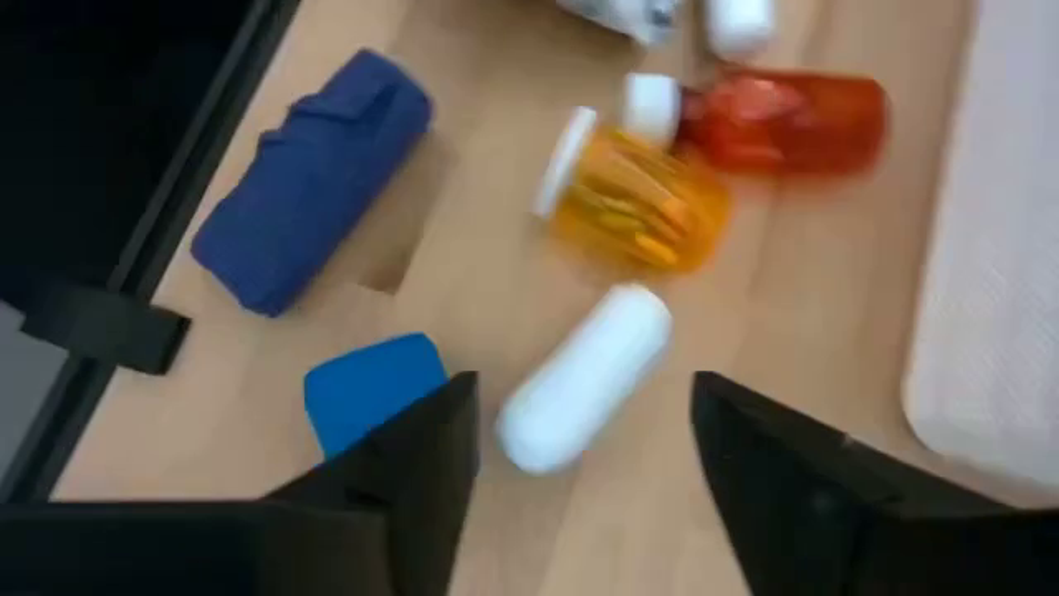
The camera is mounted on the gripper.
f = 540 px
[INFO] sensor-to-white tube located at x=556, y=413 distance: 18.2 centimetres
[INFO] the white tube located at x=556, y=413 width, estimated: 2.9 centimetres
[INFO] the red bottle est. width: 4.2 centimetres
